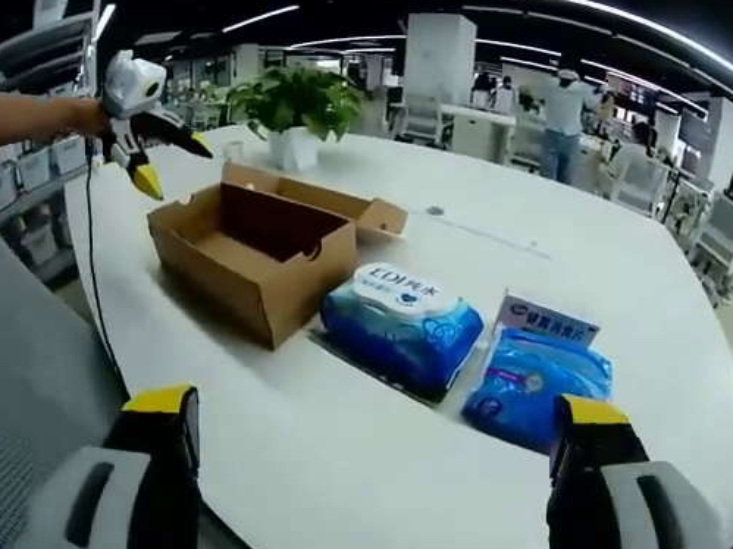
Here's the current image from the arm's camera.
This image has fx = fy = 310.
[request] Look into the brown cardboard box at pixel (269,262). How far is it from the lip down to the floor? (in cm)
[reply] 8.5
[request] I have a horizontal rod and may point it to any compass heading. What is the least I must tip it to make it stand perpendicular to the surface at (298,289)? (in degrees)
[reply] 1
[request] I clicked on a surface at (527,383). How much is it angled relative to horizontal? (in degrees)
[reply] 40
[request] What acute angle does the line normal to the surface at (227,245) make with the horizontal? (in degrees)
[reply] 88
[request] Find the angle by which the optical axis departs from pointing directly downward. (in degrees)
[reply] 55
